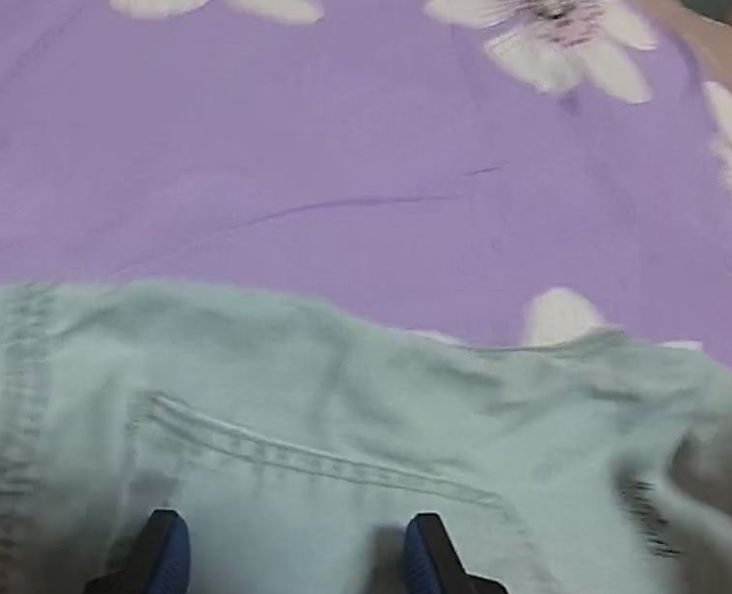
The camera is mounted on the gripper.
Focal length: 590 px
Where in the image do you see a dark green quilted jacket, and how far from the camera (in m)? Dark green quilted jacket not visible
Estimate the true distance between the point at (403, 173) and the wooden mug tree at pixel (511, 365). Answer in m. Wooden mug tree not found
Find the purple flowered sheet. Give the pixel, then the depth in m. (206, 117), 0.230 m
